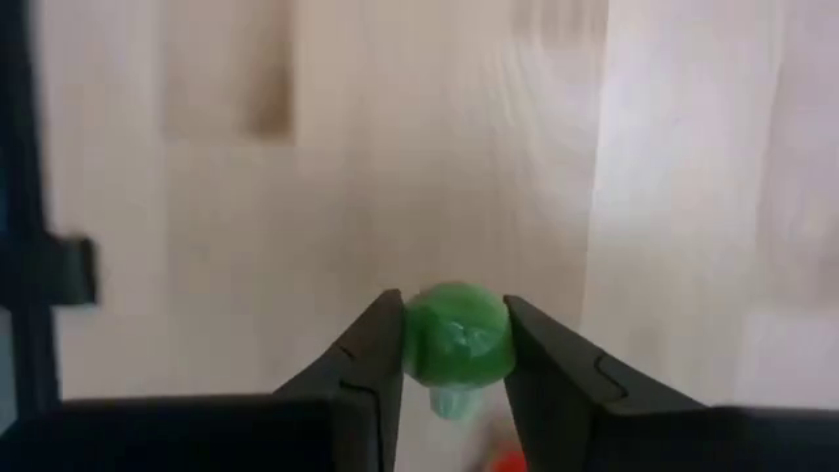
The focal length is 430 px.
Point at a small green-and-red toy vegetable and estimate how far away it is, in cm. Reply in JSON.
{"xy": [452, 338], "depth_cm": 8.8}
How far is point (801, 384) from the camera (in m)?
0.125
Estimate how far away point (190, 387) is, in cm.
15.1
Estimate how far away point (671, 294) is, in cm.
12.7
